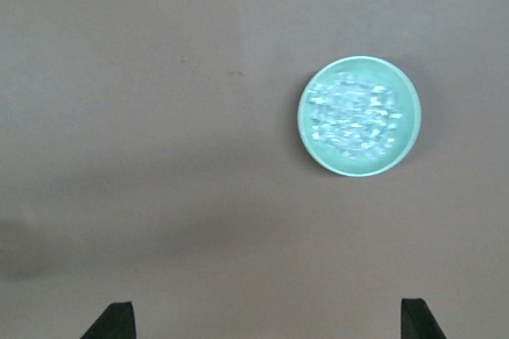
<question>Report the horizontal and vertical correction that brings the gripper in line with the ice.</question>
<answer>Before approaching the ice, the arm must first move 82 mm to the right and 54 mm up.</answer>
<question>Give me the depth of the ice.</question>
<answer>Looking through the camera, the ice is about 526 mm away.</answer>
